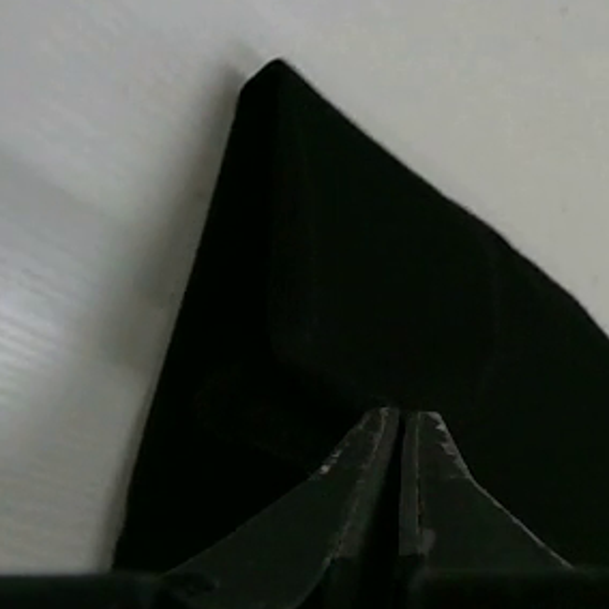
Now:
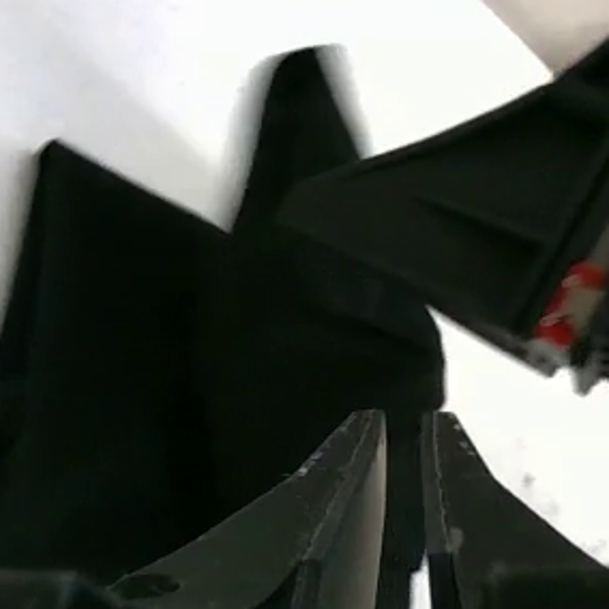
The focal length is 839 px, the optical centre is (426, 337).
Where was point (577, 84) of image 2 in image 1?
moved
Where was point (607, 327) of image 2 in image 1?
moved
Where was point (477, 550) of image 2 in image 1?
on the gripper
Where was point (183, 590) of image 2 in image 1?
on the gripper
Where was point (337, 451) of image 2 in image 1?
on the gripper
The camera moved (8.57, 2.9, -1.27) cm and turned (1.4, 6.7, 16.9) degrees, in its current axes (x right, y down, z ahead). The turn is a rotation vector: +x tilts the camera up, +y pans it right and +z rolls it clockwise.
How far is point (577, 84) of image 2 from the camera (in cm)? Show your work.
Match in image 1: it moved, so can't triangulate
Depth by eye: about 20.3 cm
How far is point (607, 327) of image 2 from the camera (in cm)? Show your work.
Match in image 1: it moved, so can't triangulate
Depth by eye: about 18.2 cm
